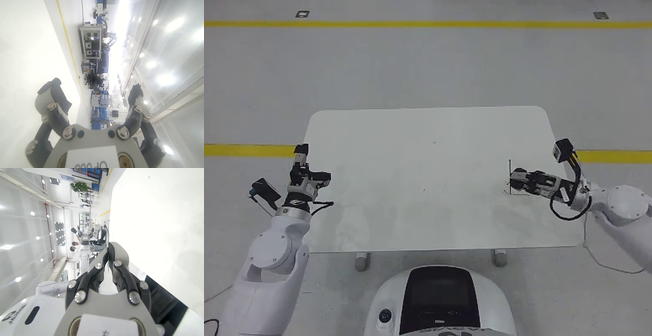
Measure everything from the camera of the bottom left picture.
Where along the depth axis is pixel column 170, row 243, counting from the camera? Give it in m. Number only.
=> 0.227
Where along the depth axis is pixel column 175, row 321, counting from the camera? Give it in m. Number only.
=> 0.488
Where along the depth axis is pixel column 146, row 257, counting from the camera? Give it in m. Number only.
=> 0.317
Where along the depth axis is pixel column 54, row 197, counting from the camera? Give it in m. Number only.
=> 5.651
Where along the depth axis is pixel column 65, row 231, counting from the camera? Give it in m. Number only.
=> 6.282
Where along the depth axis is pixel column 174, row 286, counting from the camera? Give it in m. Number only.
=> 0.214
